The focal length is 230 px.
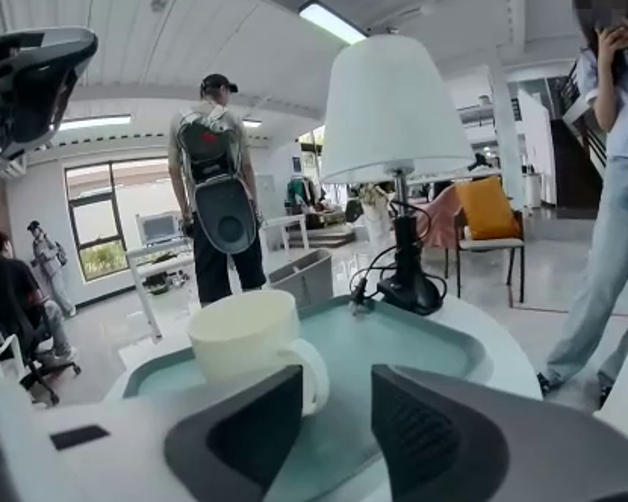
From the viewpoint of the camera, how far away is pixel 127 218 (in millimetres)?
3977

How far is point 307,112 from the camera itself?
426.0 centimetres

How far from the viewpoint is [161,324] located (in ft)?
7.224

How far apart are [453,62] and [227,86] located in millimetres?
3485

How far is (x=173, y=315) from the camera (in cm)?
239.7

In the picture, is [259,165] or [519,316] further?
[259,165]

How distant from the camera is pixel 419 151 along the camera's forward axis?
20.8cm

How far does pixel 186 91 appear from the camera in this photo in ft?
8.810

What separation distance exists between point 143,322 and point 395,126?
325.0 cm

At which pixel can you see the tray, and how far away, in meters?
[430,340], 0.233 meters

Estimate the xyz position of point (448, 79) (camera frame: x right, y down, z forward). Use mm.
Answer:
(2096, -2765, 2732)

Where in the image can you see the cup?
[242, 331]

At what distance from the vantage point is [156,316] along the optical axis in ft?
7.991

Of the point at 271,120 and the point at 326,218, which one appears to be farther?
the point at 326,218

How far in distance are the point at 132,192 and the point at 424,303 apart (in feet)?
18.212

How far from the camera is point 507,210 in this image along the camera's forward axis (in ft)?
4.356

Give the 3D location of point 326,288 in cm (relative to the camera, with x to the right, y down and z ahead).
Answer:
(2.2, 6.8, 40.9)

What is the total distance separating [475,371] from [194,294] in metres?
3.436

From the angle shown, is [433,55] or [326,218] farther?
[326,218]
